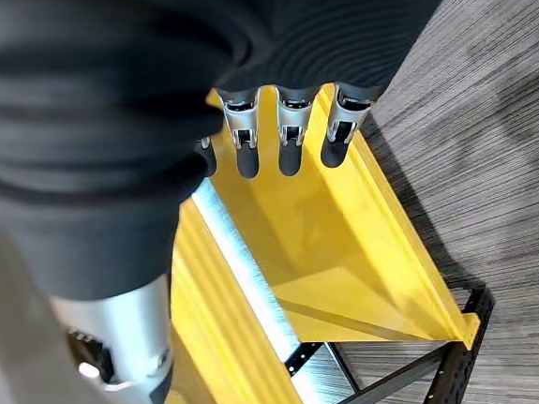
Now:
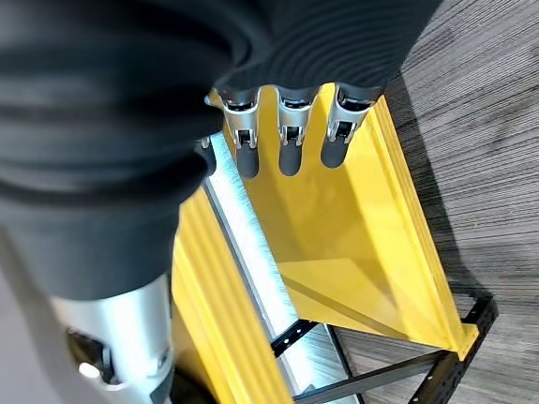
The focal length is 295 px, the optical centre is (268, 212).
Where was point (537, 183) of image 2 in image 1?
[501, 166]
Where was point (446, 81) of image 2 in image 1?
[400, 89]
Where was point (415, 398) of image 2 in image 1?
[430, 395]
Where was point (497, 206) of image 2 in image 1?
[469, 195]
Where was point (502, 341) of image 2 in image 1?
[505, 329]
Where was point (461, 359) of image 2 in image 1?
[468, 348]
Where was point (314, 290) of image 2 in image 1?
[312, 307]
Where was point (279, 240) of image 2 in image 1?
[270, 262]
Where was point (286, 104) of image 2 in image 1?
on the gripper
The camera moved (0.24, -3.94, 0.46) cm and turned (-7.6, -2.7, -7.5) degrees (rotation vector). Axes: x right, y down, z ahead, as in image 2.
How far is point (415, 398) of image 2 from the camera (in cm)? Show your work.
In image 1: (430, 395)
Lens distortion: small
Corrected for the turn = (430, 395) rotated by (7.6, 2.7, 7.5) degrees = (414, 367)
Shift in y = 367 - 398 = -31 px
Pixels from centre = 367 - 212 = 155 px
Depth = (focal length * move down - pixels from centre * move ahead) / shift = (295 * (-3.94) - 155 * 0.46) / (-31) = (-1162.3 - 71.3) / (-31) = -1233.6 / (-31) = 39.8 cm
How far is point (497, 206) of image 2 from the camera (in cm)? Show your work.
In image 1: (469, 195)
Lens distortion: small
Corrected for the turn = (469, 195) rotated by (7.6, 2.7, 7.5) degrees = (496, 183)
Shift in y = 183 - 206 = -23 px
Pixels from centre = 183 - 212 = -29 px
Depth = (focal length * move down - pixels from centre * move ahead) / shift = (295 * (-3.94) - (-29) * 0.46) / (-23) = (-1162.3 - (-13.34)) / (-23) = -1148.96 / (-23) = 50.0 cm
